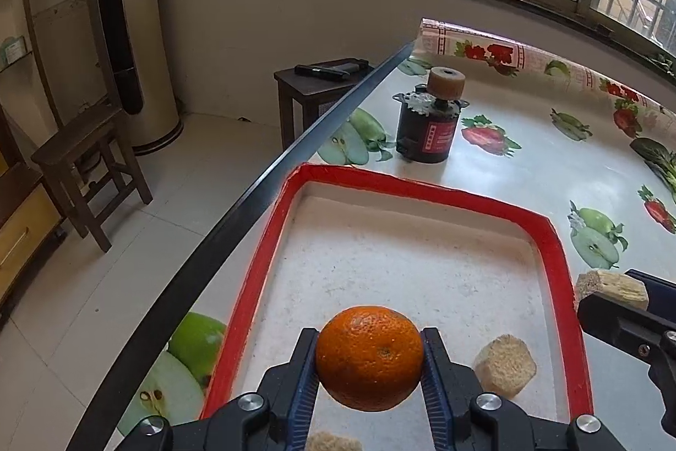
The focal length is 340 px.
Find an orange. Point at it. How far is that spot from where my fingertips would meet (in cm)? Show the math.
Where the fingertips would meet: pixel (367, 338), depth: about 13.1 cm
Orange: pixel (368, 352), depth: about 9.8 cm
Ahead = object depth - fingertip depth = 9.8 - 13.1 = -3.3 cm
Right of the fingertips: about 0.0 cm
Down from the fingertips: about -0.4 cm
Distance = sqrt(ahead^2 + right^2 + down^2) = sqrt((-3.3)^2 + 0.0^2 + (-0.4)^2) = 3.3 cm
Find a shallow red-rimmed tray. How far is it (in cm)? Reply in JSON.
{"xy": [475, 267], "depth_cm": 24.0}
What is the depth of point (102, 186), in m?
1.19
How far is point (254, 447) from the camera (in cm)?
6.5
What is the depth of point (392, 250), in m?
0.24
